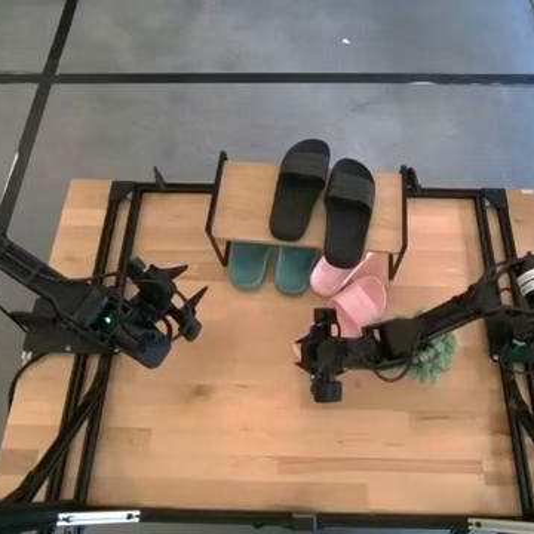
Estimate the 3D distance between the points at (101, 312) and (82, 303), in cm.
3.2
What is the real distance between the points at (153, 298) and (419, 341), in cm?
45.5
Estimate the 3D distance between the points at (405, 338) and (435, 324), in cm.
6.3
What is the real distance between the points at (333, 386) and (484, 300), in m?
0.361
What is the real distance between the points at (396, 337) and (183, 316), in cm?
37.6
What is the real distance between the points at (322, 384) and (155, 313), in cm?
34.4
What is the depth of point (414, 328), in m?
0.793
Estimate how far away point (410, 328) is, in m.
0.798
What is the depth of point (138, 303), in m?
0.821
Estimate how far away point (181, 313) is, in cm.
85.1
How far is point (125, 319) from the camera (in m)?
0.764
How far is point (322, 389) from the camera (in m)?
0.914
